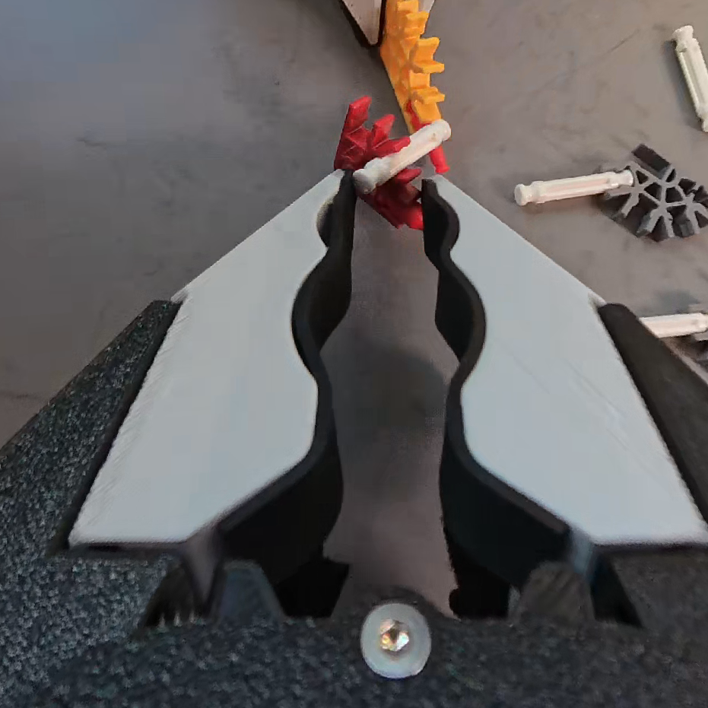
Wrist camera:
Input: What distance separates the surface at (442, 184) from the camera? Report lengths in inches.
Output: The depth is 4.9 inches.
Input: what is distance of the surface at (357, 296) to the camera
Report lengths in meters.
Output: Around 0.159 meters.
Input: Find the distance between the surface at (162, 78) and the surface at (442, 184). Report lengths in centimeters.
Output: They're about 8.9 centimeters apart.
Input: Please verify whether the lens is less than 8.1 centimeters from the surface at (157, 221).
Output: No
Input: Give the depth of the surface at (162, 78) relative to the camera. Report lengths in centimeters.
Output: I'd say 16.0 centimeters.
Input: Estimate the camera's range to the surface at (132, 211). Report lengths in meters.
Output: About 0.157 meters from the camera.
